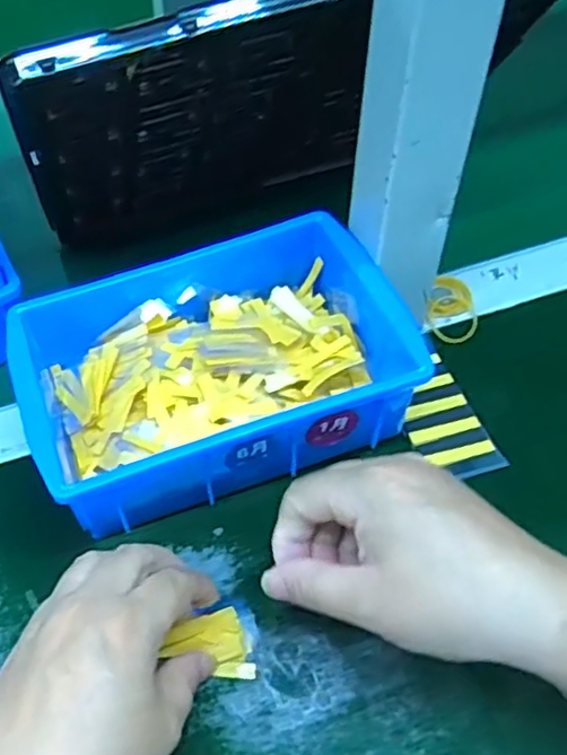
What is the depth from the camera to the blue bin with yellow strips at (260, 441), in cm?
40.0
